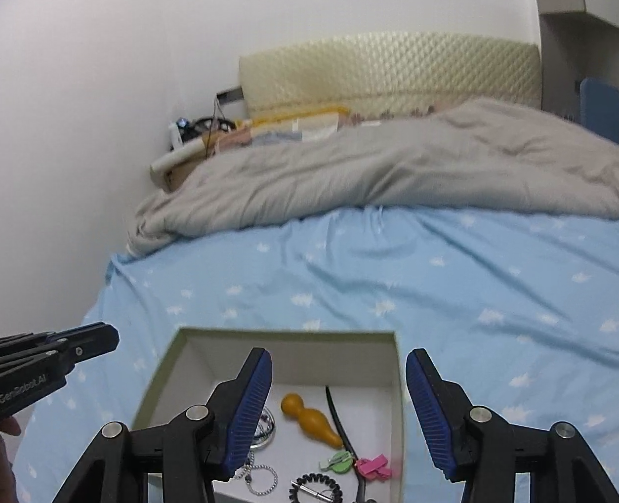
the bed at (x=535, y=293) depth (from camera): 375 mm.
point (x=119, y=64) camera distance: 1084 mm.
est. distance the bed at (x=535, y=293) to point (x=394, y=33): 1545 mm.
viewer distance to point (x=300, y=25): 1391 mm.
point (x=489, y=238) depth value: 511 mm.
